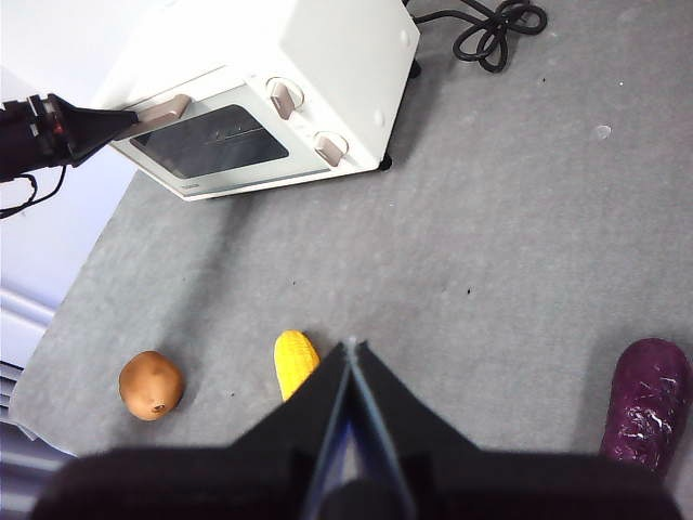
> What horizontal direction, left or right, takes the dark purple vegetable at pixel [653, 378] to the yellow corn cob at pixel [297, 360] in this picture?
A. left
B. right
A
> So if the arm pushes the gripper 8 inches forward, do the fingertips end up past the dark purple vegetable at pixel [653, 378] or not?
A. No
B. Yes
B
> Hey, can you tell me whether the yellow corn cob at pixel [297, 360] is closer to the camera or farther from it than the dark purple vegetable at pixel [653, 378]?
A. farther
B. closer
A
